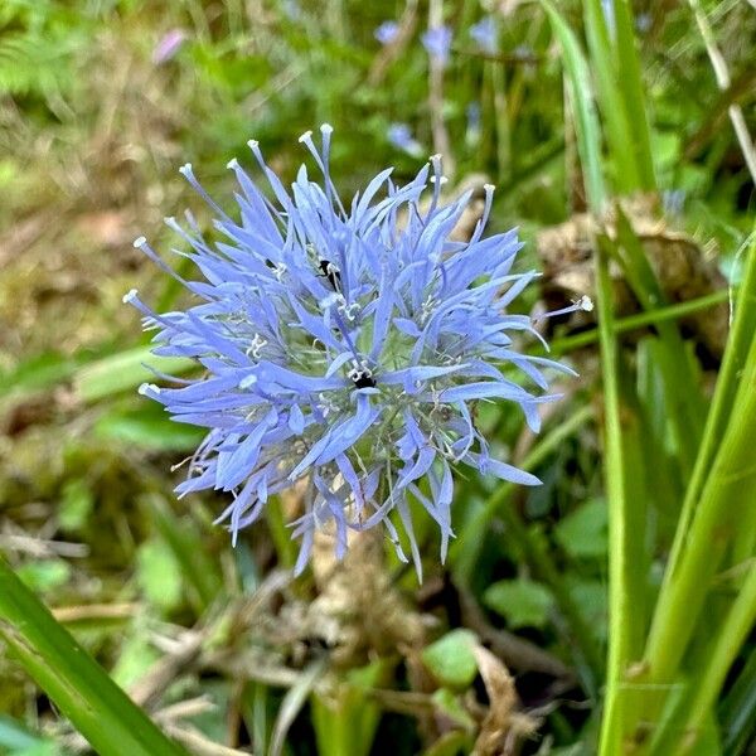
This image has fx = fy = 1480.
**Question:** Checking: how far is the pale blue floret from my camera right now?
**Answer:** 3.6 inches.

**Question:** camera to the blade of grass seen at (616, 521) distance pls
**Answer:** 4.2 inches.

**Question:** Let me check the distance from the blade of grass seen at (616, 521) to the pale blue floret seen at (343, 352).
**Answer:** 1.1 inches.

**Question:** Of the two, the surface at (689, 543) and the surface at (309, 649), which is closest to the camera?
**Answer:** The surface at (689, 543).

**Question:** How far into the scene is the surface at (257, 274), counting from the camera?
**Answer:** 3.7 inches.

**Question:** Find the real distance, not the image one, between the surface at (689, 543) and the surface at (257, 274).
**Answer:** 1.5 inches.

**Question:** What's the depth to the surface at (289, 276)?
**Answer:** 3.7 inches.

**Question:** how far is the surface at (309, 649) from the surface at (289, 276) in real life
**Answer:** 2.2 inches.

